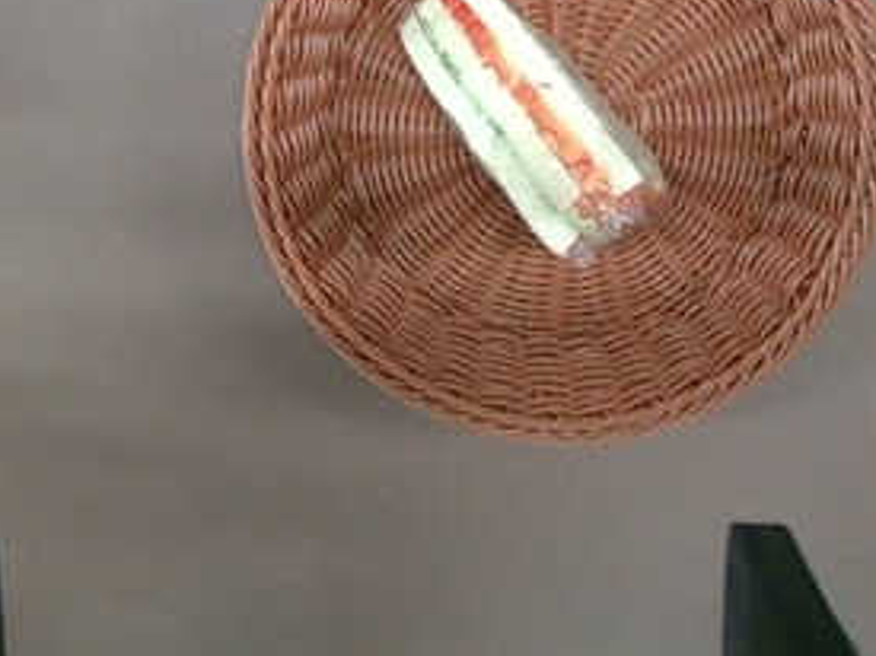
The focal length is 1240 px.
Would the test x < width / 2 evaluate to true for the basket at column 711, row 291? No
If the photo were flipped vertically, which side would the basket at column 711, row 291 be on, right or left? Right
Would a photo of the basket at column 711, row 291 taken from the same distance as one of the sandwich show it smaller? No
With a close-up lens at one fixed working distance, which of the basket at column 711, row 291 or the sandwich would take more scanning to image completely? The basket
